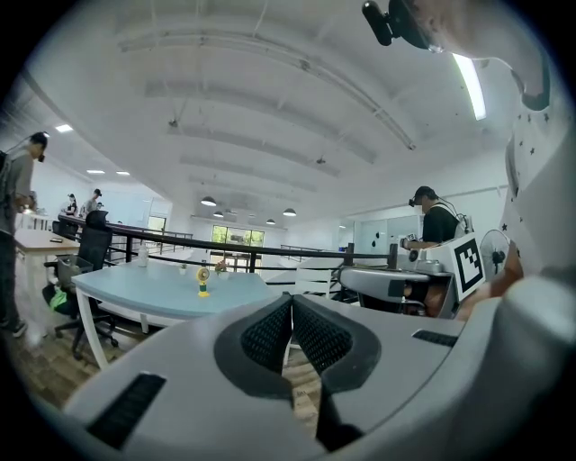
* **range to point [313, 183] (m):** 5.02
* **depth order the fan at [204, 280] vs point [336, 144] - farther:** point [336, 144]
* **more distant: point [411, 230] or point [279, 104]:** point [411, 230]
* **point [356, 143]/point [373, 167] farther from lens:** point [373, 167]
* **dist point [179, 155] to point [373, 167] (m):** 6.10
* **the fan at [204, 280] to point [356, 143] dist (m):** 3.88
* **distance camera to point [179, 155] (m):** 3.39
